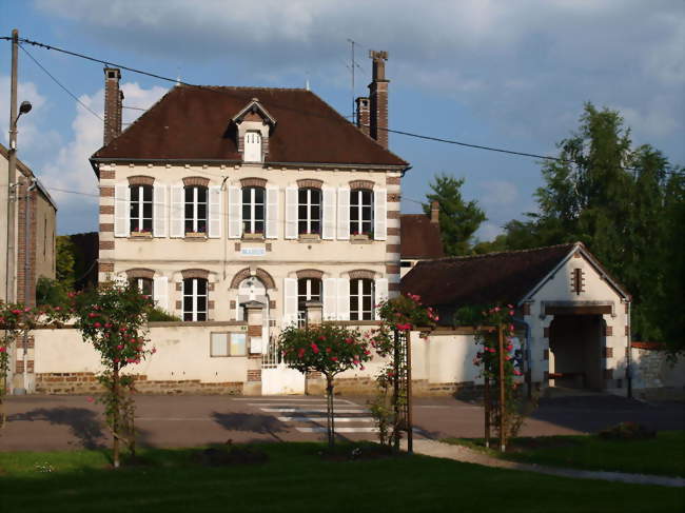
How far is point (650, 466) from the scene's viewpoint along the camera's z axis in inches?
535

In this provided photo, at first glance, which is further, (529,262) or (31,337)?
(529,262)

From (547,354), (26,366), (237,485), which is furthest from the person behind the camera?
(547,354)

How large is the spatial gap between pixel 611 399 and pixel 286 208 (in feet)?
40.4

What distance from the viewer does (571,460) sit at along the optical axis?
46.8 ft

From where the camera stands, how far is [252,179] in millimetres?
30578

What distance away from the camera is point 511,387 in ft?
54.4

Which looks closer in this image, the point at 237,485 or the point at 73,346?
the point at 237,485

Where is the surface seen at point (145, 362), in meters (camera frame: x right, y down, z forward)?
(-5.23, 2.83, 23.81)

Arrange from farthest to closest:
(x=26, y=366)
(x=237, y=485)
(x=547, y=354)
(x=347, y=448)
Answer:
(x=547, y=354) → (x=26, y=366) → (x=347, y=448) → (x=237, y=485)

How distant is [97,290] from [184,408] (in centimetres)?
709

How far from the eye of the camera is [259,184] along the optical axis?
30.6 meters

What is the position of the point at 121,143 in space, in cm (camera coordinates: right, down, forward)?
(-740, -378, 2997)

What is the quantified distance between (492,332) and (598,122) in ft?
104

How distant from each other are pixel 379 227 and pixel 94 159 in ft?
32.4

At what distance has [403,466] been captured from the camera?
45.5 ft

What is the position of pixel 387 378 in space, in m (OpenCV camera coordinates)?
(0.83, 2.25, 16.48)

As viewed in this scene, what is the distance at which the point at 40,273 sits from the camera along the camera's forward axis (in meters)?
31.0

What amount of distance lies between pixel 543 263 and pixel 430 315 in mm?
12477

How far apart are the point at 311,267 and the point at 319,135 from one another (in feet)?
15.8

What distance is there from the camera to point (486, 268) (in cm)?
3114

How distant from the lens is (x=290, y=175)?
30.9 metres

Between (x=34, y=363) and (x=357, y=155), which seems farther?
(x=357, y=155)
